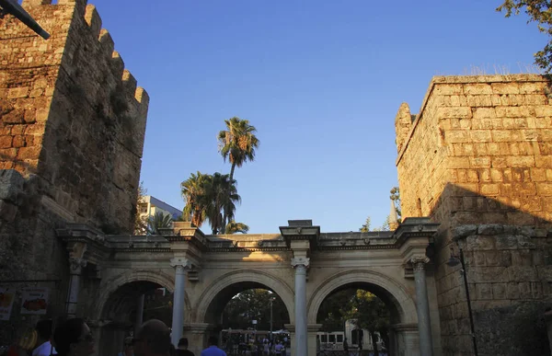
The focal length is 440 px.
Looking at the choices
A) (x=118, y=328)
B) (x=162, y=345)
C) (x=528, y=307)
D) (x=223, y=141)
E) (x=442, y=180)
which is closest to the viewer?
(x=162, y=345)

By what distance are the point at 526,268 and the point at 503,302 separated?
109 cm

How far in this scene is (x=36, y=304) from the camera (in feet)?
34.3

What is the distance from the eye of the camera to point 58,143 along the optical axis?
548 inches

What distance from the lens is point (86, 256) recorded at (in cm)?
1359

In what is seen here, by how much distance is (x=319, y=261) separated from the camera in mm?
13867

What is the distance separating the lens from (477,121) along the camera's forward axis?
1244 cm

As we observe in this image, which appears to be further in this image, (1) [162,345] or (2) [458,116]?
(2) [458,116]

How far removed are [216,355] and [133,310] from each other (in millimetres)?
10727

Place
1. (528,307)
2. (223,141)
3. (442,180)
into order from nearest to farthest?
(528,307) → (442,180) → (223,141)

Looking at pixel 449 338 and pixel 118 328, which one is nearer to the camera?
pixel 449 338

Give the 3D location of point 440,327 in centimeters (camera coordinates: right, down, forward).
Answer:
(477, 433, 1267)

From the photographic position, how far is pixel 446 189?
39.8 feet

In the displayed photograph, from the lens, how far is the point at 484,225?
11312 millimetres

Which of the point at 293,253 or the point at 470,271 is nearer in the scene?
the point at 470,271

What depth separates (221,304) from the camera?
15414mm

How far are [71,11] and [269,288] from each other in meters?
11.4

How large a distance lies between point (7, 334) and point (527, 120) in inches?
598

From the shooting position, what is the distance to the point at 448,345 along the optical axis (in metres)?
12.0

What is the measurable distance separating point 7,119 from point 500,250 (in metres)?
14.8

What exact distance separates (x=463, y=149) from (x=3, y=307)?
1246cm

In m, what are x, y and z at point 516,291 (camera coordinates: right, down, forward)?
(5.95, 2.80, 10.79)

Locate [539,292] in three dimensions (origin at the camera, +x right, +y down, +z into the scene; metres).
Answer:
(6.51, 2.82, 10.77)
